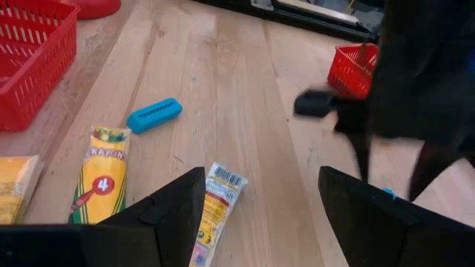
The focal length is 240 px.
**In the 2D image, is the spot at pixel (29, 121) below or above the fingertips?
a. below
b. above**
b. above

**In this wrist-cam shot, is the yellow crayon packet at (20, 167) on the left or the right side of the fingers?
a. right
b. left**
b. left

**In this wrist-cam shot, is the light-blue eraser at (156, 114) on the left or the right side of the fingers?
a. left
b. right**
a. left

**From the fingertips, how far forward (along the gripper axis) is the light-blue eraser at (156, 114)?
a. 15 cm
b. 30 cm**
a. 15 cm

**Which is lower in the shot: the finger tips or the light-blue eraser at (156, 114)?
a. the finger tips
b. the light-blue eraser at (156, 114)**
a. the finger tips

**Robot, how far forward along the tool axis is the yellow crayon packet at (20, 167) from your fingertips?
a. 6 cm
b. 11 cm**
a. 6 cm

